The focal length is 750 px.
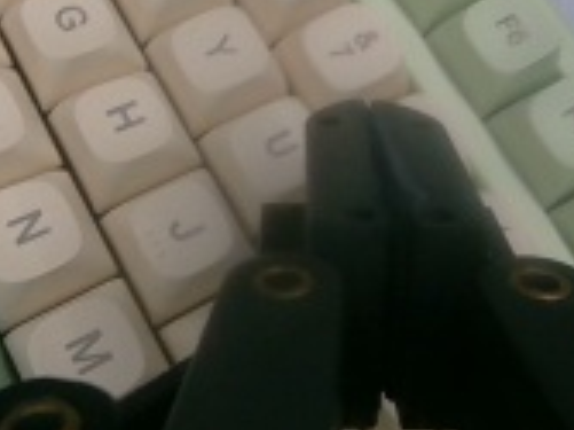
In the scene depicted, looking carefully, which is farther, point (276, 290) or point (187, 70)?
point (187, 70)

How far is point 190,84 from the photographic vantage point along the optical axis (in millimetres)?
116

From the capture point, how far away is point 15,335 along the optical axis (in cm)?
10.0

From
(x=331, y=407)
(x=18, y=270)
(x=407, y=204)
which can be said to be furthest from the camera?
(x=18, y=270)

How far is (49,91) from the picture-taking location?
113 millimetres

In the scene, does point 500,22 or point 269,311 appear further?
point 500,22

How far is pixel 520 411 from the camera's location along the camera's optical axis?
6.4 centimetres

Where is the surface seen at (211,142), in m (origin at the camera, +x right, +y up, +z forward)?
(-0.012, 0.011, 0.115)

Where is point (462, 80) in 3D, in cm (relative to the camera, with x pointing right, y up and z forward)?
(3.0, 2.3, 12.7)

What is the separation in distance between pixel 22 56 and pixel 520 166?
0.082m

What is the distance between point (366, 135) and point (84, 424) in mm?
49

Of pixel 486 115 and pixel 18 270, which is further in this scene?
pixel 486 115

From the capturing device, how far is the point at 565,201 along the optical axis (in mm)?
122

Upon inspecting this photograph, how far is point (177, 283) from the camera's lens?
0.105m

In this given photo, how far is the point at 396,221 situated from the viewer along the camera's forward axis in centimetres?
8.0

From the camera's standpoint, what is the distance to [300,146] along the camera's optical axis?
115 mm

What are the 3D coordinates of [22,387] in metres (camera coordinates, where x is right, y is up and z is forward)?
(-0.022, -0.014, 0.066)

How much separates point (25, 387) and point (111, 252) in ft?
0.149

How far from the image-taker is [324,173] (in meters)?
0.086

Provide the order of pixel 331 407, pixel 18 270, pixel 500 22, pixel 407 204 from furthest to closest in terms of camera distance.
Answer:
1. pixel 500 22
2. pixel 18 270
3. pixel 407 204
4. pixel 331 407

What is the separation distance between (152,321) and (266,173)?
0.027 m

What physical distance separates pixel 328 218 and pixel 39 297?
0.143 ft

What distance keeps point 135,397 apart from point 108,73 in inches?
2.37
